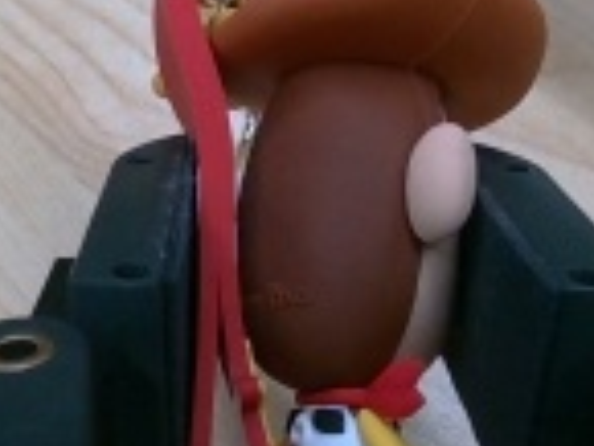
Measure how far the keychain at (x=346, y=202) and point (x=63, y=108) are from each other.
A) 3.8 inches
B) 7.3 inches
A
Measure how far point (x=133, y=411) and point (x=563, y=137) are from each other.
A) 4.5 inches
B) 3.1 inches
A
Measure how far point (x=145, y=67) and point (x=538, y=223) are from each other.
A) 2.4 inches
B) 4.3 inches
B
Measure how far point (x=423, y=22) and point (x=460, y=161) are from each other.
0.6 inches
